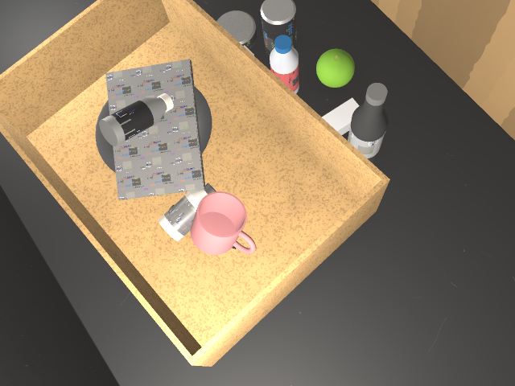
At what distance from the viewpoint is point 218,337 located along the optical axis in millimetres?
760

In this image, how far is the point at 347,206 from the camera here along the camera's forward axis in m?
0.98

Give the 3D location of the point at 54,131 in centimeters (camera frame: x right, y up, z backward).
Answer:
(-41.1, 12.5, -108.0)

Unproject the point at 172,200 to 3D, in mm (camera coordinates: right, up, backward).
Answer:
(-161, -14, -1011)

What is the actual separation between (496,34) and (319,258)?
51.0 centimetres

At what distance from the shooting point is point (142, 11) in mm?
1058

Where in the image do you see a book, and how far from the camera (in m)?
[166,141], 0.951 m

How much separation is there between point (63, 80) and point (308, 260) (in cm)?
60.2

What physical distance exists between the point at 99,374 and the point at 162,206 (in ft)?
1.72

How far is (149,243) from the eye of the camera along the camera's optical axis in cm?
98.8

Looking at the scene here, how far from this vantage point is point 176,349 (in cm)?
92.6

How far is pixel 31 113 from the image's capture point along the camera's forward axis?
1046mm

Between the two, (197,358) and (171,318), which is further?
(171,318)

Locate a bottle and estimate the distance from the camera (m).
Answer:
(183, 213), 0.936 m

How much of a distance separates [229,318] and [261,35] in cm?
58.0

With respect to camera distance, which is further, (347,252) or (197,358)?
(347,252)

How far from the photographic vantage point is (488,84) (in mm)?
1056

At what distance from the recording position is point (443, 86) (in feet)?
3.42

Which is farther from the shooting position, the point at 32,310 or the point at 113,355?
the point at 32,310
